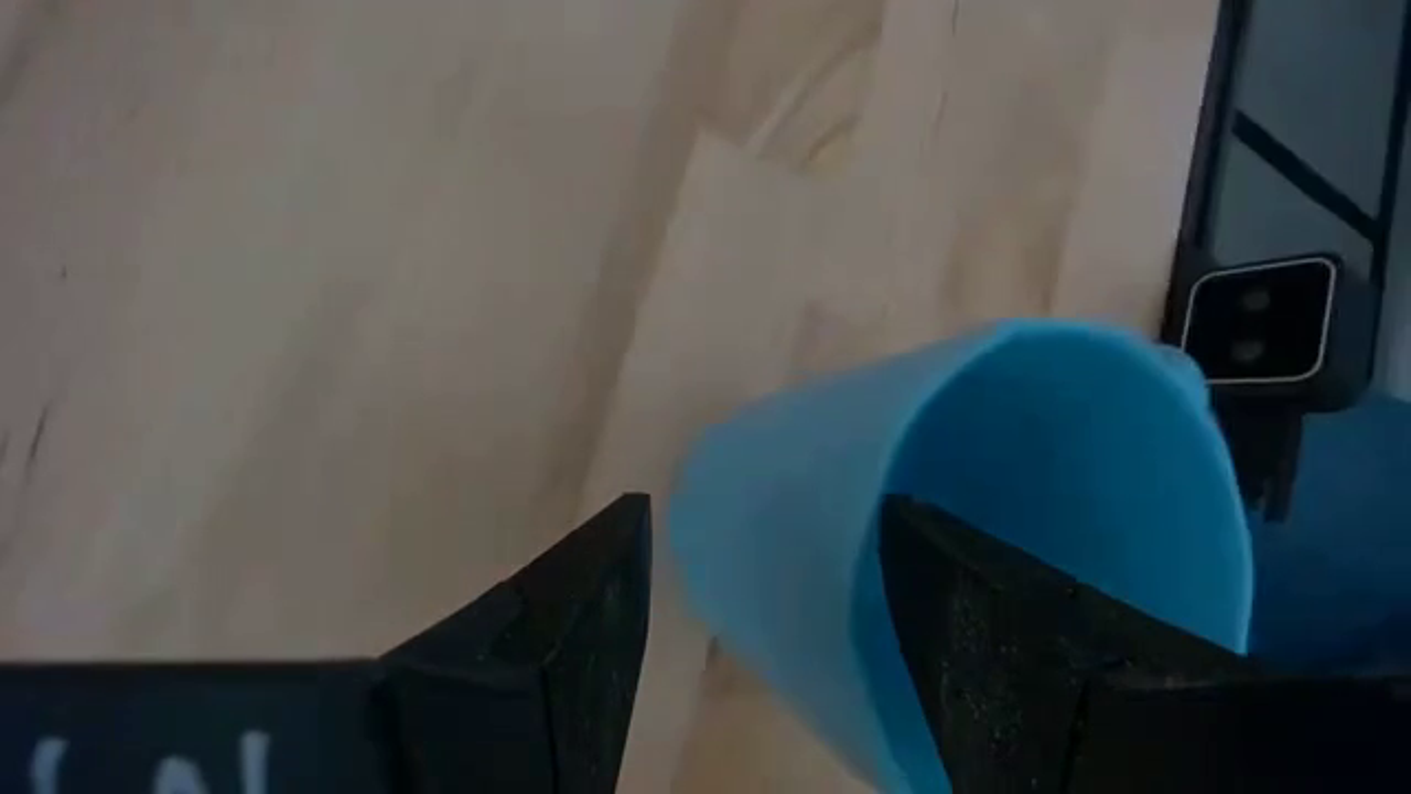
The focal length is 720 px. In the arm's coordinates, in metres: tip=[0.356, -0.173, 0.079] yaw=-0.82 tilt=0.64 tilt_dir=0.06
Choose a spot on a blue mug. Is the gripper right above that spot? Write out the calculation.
Blue mug: pixel (1037, 422)
Spot straight below the gripper: (613, 516)
Gap right in the picture ≈ 0.067 m
Gap up in the picture ≈ 0.020 m
Picture right, in the arm's axes = (cos(yaw), sin(yaw)) = (cos(-0.82), sin(-0.82)) = (0.682, -0.731)
Picture up, in the arm's axes = (-sin(yaw), cos(yaw)) = (0.731, 0.682)
Move = gap right × picture right + gap up × picture up = 0.067 × (0.682, -0.731) + 0.020 × (0.731, 0.682) = (0.060, -0.035) m
New position = tip + move = (0.356, -0.173) + (0.060, -0.035) = (0.416, -0.208) m
Length of the move = √(0.060² + (-0.035)²) = 0.069 m
Lined up (within 0.02 m)? 0.069 ≥ 0.02, so no
